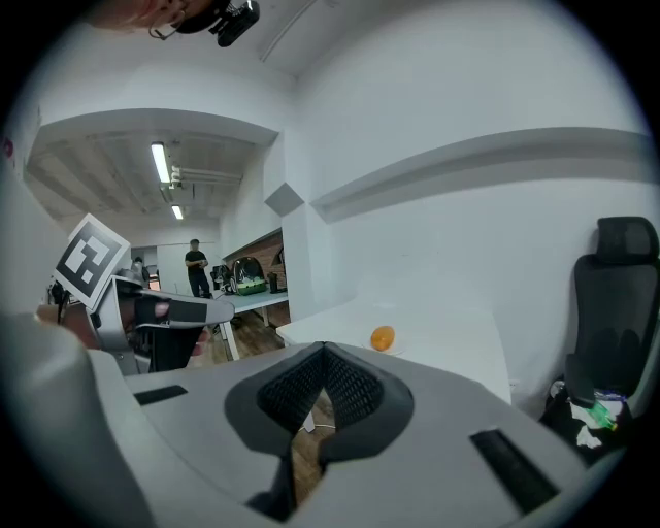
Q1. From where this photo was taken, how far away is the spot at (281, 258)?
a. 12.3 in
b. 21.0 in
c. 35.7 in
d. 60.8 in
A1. d. 60.8 in

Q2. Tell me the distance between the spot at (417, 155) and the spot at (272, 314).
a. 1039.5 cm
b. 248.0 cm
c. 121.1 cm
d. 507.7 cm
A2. b. 248.0 cm

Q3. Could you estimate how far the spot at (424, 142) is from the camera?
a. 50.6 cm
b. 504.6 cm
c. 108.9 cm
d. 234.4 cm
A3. a. 50.6 cm

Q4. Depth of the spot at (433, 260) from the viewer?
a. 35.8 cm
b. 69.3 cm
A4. b. 69.3 cm

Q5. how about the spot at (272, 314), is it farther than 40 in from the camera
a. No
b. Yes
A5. b. Yes

